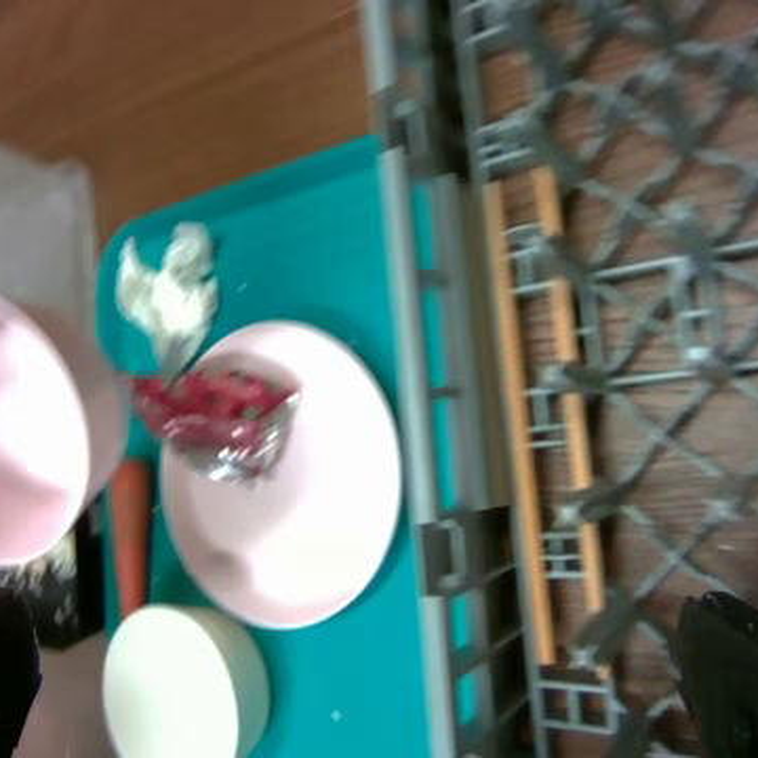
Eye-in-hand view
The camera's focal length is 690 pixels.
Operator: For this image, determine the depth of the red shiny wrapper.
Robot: Around 42.9cm.
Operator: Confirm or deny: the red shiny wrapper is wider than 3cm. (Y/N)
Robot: Y.
